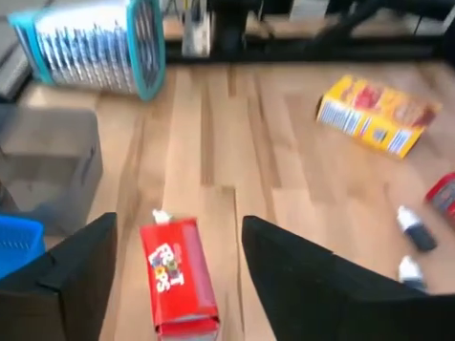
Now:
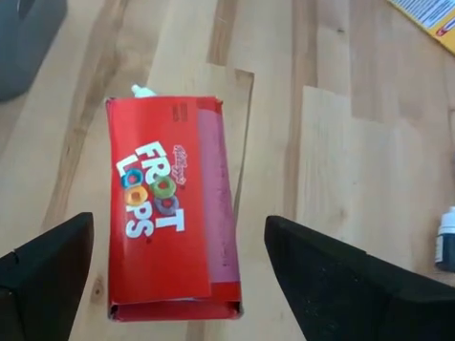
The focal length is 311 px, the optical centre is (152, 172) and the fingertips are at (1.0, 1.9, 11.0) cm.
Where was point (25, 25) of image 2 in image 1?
[84, 189]
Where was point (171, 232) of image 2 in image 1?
[178, 285]
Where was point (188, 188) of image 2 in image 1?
[183, 264]
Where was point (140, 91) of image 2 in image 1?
[158, 214]
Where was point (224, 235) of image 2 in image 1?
[204, 283]
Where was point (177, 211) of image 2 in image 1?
[179, 275]
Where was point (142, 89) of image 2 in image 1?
[159, 212]
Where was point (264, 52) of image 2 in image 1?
[239, 170]
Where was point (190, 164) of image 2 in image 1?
[183, 252]
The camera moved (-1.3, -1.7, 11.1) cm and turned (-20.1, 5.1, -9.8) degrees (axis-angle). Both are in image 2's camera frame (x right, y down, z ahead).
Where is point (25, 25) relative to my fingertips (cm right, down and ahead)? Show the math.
In image 1: (84, 189)
Lens distortion: small
Corrected for the turn = (84, 189) rotated by (20.1, -5.1, 9.8) degrees = (58, 61)
Disparity in y = 61 - 25 = 36 px
Pixels from centre = 61 - 172 = -111 px
Depth = (focal length * move down - pixels from centre * move ahead) / disparity = (311 * (-1.7) - (-111) * 11.1) / 36 = (-528.7 - (-1232.1)) / 36 = 703.4 / 36 = 19.5 cm
Right of the camera ≈ -8.1 cm
Down from the camera ≈ -9.4 cm
Offset = (right, down, depth) - fingertips = (-8.1, -9.4, 19.5) - (1.0, 1.9, 11.0) = (-9.1, -11.3, 8.5) cm
Between the fingers? no
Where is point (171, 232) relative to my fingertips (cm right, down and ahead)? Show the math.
In image 1: (178, 285)
Lens distortion: small
Corrected for the turn = (178, 285) rotated by (20.1, -5.1, 9.8) degrees = (140, 172)
Disparity in y = 172 - 232 = -60 px
Pixels from centre = 172 - 172 = 0 px
Depth = (focal length * move down - pixels from centre * move ahead) / disparity = (311 * (-1.7) - 0 * 11.1) / (-60) = (-528.7 - 0) / (-60) = -528.7 / (-60) = 8.8 cm
Right of the camera = (x - centre x) * depth / focal length = (171 - 152) * 8.8 / 311 = 0.5 cm
Down from the camera = (y - centre y) * depth / focal length = (232 - 172) * 8.8 / 311 = 1.7 cm
Offset = (right, down, depth) - fingertips = (0.5, 1.7, 8.8) - (1.0, 1.9, 11.0) = (-0.5, -0.2, -2.2) cm
Between the fingers? yes
